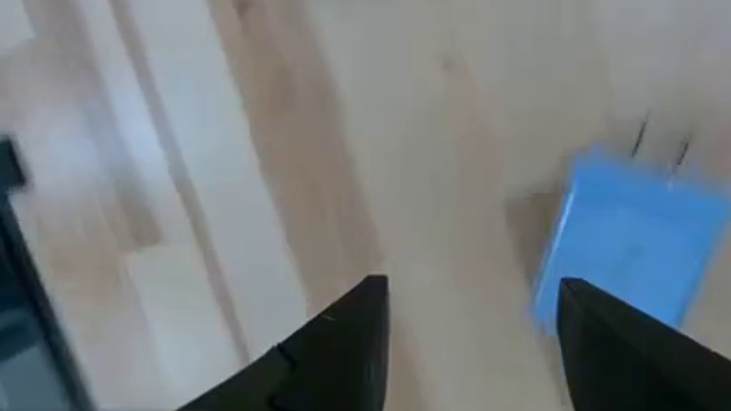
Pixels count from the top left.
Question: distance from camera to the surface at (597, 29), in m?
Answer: 0.175 m

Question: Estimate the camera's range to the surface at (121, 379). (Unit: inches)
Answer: 11.5 in

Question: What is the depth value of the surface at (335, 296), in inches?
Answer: 9.3 in

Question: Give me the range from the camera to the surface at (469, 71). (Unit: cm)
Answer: 19.3 cm

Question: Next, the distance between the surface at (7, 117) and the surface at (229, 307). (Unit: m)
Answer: 0.135 m

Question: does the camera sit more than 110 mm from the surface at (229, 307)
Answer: yes

